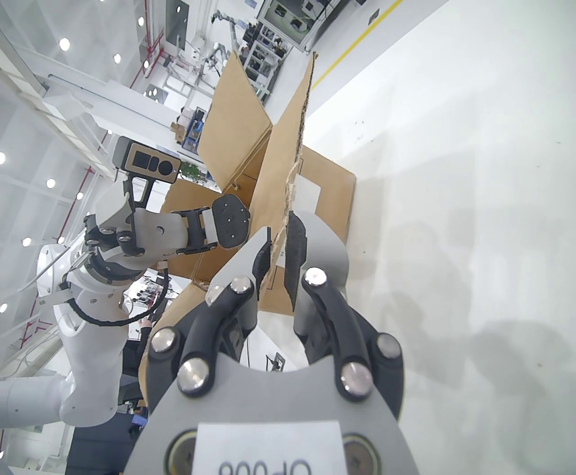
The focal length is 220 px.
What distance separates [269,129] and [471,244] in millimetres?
270

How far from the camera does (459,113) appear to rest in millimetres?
222

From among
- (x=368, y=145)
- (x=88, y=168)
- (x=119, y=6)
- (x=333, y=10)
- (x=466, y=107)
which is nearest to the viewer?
(x=466, y=107)

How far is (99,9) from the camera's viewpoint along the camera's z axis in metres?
4.461

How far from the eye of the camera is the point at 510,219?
158mm

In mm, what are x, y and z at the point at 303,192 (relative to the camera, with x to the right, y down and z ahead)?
(33, -52, 300)

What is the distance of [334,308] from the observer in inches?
2.72

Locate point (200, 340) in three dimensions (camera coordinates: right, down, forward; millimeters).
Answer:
(-23, 33, 64)

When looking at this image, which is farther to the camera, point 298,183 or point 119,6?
point 119,6

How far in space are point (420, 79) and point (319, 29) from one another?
3.904 m

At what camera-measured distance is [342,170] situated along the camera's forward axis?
0.336 m

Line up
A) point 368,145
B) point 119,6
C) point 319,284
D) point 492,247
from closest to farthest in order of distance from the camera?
point 319,284 → point 492,247 → point 368,145 → point 119,6

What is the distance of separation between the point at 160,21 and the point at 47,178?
5582 millimetres

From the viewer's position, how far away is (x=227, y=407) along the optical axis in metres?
0.052

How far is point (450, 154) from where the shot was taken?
0.721 ft

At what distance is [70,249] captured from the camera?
0.748 feet

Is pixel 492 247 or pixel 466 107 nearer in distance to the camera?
pixel 492 247

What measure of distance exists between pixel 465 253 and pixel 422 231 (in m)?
0.048

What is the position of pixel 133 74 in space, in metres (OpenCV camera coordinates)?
(-4.646, -5.007, 6.571)

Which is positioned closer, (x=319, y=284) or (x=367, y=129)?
(x=319, y=284)

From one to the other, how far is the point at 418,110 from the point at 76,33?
24.802 feet

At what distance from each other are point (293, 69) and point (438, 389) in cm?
453.8

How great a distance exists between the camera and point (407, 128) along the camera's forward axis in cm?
28.6
